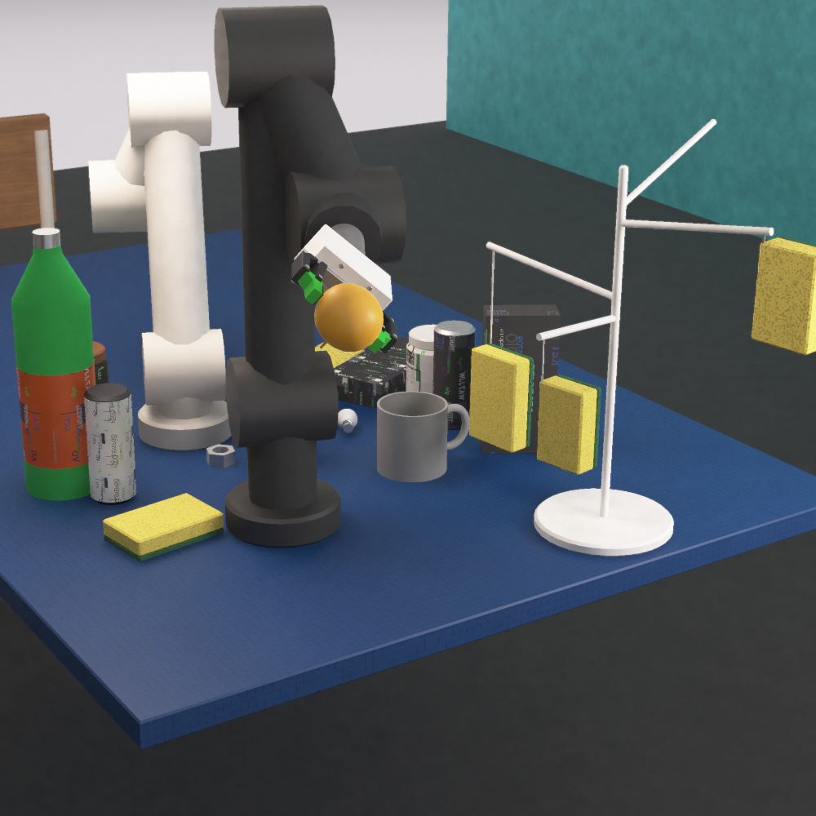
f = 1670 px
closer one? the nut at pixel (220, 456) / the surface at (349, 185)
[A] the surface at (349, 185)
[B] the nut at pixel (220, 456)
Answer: A
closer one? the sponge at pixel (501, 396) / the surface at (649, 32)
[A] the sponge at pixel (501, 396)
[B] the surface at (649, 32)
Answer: A
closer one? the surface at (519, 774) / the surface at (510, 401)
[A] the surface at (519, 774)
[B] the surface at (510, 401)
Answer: B
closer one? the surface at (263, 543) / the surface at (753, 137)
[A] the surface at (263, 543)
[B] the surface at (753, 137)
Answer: A
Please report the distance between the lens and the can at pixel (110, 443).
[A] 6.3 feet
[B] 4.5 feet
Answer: A
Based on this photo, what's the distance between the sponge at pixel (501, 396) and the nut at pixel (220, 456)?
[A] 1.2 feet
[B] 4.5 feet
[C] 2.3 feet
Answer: A
